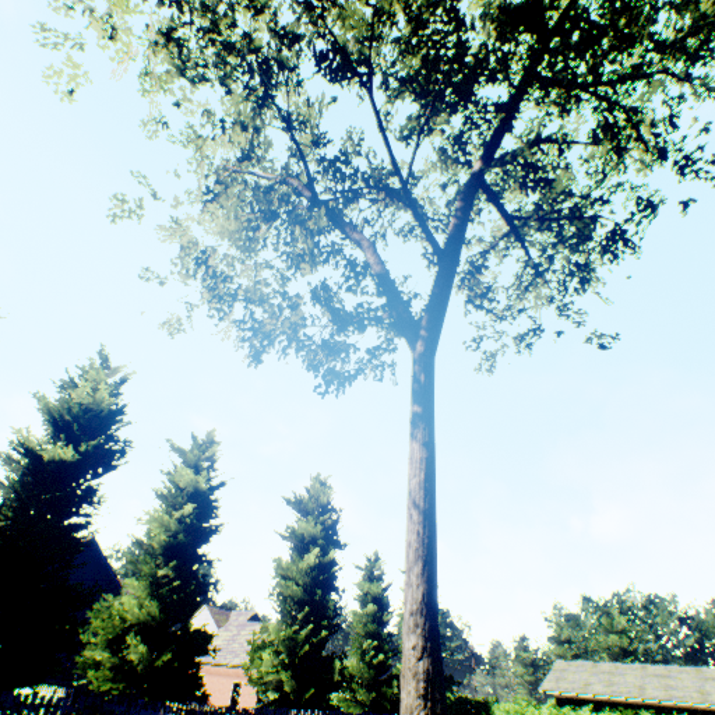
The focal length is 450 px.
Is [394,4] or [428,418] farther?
[394,4]

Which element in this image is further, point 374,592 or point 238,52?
point 374,592

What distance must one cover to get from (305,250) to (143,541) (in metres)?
15.3

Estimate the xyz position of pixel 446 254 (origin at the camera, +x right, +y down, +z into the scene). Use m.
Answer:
(2.03, -2.35, 10.94)

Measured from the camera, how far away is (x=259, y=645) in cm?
2339

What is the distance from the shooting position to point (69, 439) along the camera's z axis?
47.6ft

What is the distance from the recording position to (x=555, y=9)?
11958 millimetres

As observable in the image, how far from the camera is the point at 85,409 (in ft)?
49.9

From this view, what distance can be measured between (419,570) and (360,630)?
2575cm

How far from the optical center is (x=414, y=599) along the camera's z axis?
278 inches

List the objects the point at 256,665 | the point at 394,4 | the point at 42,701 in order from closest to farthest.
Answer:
1. the point at 394,4
2. the point at 42,701
3. the point at 256,665

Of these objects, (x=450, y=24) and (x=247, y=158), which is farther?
(x=450, y=24)

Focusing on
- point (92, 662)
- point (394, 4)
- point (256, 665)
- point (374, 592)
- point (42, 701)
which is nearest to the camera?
point (394, 4)

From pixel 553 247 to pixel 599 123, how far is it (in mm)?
3038

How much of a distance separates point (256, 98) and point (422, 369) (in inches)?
348

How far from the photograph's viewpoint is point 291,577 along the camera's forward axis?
25.5m

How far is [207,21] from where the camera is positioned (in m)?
12.8

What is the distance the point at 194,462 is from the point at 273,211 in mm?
12503

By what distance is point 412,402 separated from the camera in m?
9.30

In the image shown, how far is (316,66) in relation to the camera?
12.1m

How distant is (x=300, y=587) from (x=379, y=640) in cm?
910

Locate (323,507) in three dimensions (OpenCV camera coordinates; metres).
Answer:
(-2.29, 9.77, 28.02)

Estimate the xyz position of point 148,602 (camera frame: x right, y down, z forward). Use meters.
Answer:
(-8.23, 9.69, 16.31)
